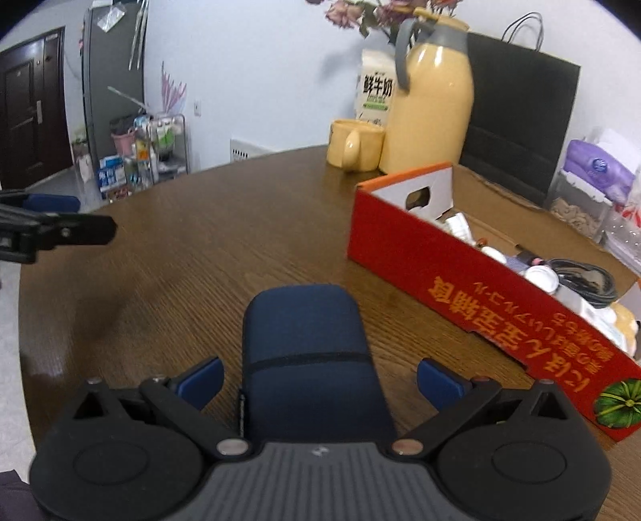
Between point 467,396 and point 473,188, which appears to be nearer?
point 467,396

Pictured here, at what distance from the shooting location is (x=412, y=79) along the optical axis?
14.12 inches

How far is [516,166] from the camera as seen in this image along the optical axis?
0.426 m

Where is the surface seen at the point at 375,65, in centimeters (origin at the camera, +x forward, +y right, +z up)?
(46.4, 10.6, 44.6)

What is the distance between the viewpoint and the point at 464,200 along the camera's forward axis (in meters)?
0.379

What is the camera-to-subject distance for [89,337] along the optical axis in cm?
17.7

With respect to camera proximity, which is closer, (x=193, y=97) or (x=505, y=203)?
(x=505, y=203)

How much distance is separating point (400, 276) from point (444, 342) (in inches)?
2.64

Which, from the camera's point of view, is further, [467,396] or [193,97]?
[193,97]

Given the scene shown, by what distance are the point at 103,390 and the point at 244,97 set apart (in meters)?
1.287

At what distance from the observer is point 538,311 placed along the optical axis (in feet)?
0.535

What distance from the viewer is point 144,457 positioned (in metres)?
0.045

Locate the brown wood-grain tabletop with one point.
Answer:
(200, 249)

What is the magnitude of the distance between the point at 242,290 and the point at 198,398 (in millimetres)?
143

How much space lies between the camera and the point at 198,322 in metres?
0.204

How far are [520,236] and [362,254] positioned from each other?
25.3 cm

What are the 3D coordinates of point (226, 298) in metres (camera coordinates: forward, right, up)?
(0.226, -0.074, -0.007)

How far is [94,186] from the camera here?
214.4 centimetres
